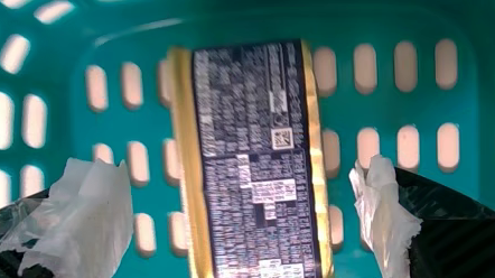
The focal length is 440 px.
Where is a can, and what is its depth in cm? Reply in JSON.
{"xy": [257, 168], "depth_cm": 15.2}
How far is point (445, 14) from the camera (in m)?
0.193
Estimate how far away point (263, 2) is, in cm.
19.3
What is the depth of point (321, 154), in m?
0.151
